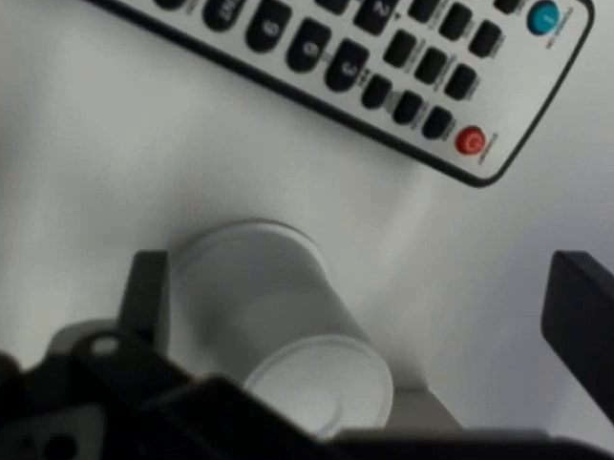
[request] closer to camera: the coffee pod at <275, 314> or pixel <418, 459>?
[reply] Pixel <418, 459>.
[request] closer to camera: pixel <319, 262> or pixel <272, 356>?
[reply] Pixel <272, 356>.
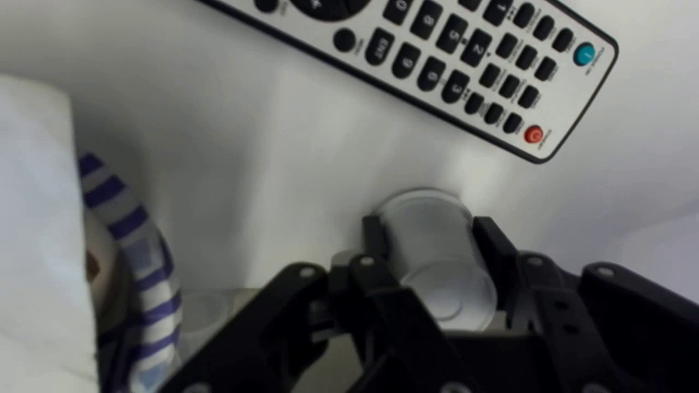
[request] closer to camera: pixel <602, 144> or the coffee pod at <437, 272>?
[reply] The coffee pod at <437, 272>.
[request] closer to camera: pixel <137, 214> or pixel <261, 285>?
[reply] Pixel <137, 214>.
